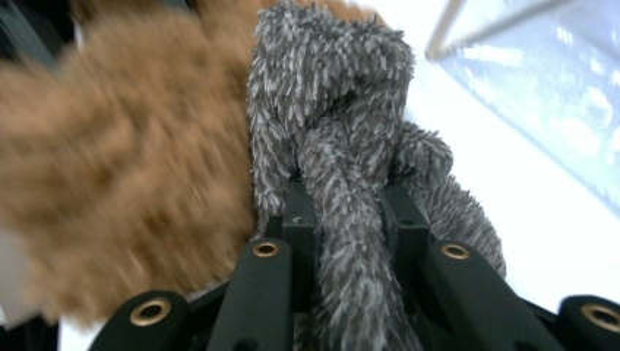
Range to pixel (427, 167), in meters? Reply in plain English.
Seen from the camera, pixel (427, 167) lies at a depth of 0.096 metres.

How far apart are pixel (367, 231) and pixel (537, 144) in real space, point to point, in meters? Reply in plain English.
From pixel (367, 231) to pixel (537, 144) it is 0.195 metres.

quick q: pixel (315, 161) farther from cam than pixel (537, 144)? True or false?
false

